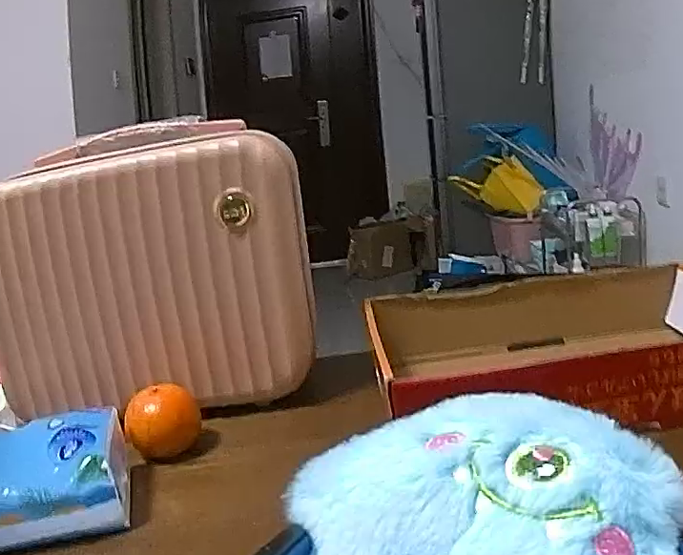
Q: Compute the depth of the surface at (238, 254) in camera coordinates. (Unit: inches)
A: Roughly 22.8 inches.
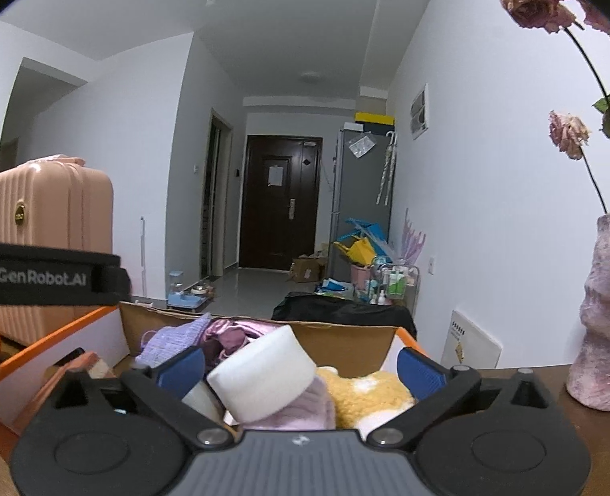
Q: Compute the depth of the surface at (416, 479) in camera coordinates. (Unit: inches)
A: Roughly 1.5 inches.
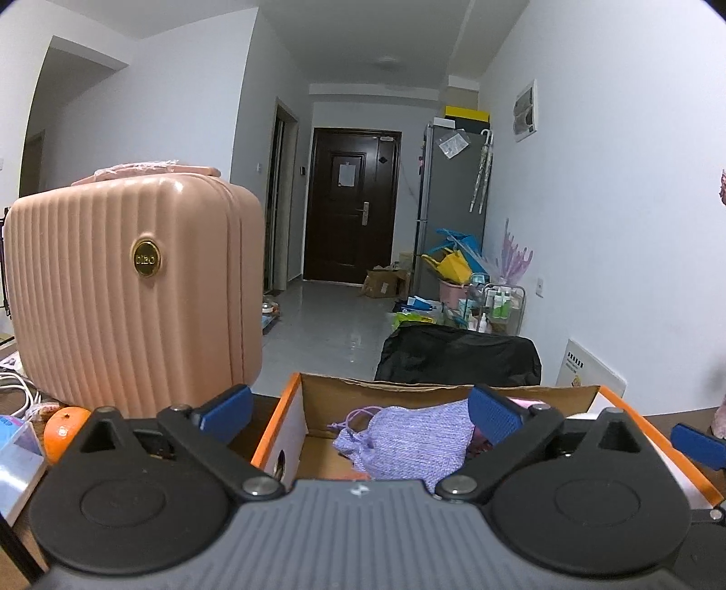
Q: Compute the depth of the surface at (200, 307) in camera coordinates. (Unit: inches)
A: Roughly 8.7 inches.
